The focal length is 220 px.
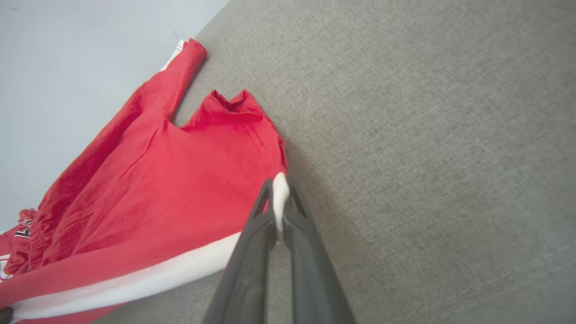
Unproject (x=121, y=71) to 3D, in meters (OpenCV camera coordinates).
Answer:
(-0.426, -0.272, 0.531)

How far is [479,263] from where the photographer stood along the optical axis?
0.282ft

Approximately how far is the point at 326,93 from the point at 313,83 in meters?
0.016

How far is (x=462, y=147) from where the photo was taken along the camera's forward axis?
0.097 m

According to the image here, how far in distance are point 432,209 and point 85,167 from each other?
0.388 metres

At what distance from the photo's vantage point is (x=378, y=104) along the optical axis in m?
0.124

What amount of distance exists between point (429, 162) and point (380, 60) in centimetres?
7.3

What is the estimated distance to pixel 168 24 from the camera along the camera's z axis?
0.487 meters

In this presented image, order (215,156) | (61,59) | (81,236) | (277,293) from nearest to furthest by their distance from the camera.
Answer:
(277,293) < (215,156) < (81,236) < (61,59)

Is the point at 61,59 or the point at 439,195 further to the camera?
the point at 61,59

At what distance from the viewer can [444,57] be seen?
4.41 inches

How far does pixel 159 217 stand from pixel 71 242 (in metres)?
0.149

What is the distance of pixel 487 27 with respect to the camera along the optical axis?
4.12 inches

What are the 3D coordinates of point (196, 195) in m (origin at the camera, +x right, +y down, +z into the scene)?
(-0.075, 0.013, 0.173)

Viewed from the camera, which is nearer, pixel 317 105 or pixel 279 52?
pixel 317 105

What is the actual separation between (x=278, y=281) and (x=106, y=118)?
0.742m

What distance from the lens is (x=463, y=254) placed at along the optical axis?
8.9 centimetres

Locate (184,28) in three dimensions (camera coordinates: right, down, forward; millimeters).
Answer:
(-250, -358, 502)

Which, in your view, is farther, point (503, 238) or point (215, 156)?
point (215, 156)

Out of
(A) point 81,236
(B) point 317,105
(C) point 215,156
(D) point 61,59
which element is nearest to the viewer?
(B) point 317,105

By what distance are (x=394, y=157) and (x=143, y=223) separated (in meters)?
0.209

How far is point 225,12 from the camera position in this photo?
0.940 ft

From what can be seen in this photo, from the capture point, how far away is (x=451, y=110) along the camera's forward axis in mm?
103
